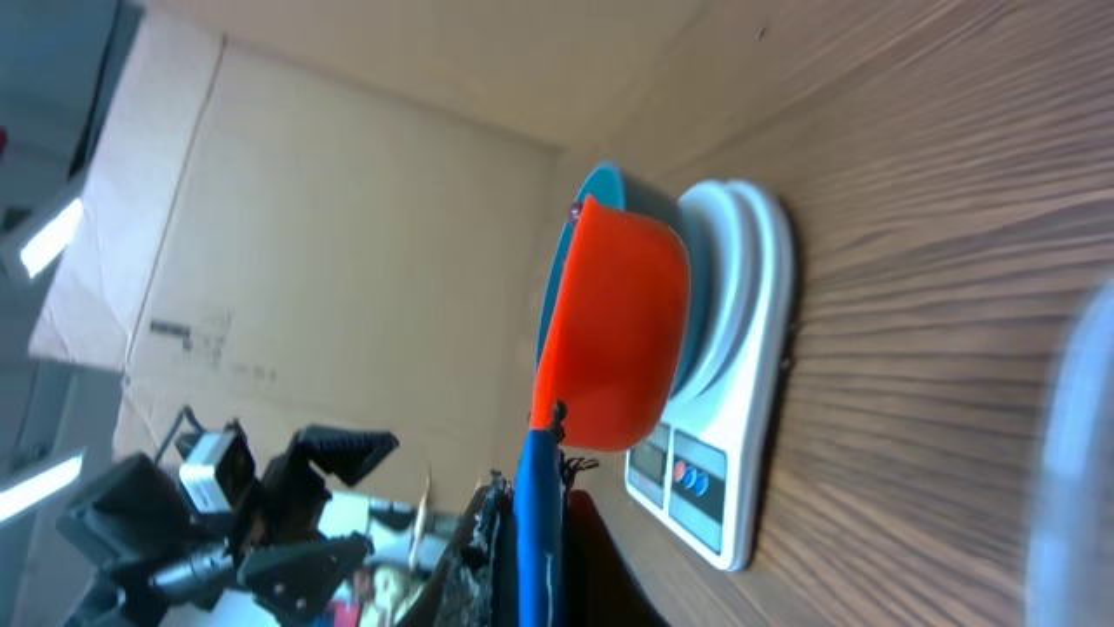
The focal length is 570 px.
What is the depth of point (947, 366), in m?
0.21
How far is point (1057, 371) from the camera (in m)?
0.17
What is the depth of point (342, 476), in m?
0.48
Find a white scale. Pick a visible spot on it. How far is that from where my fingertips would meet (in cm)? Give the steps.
Where the fingertips would meet: at (551, 518), depth ≈ 9.5 cm
White scale: at (693, 469), depth ≈ 33.2 cm
Forward = object depth − fingertip depth = 33.2 − 9.5 = 23.7 cm
Right of the fingertips ≈ 8.3 cm
Down from the fingertips ≈ 5.9 cm
Distance = √(forward² + right² + down²) = √(23.7² + 8.3² + 5.9²) = 25.8 cm
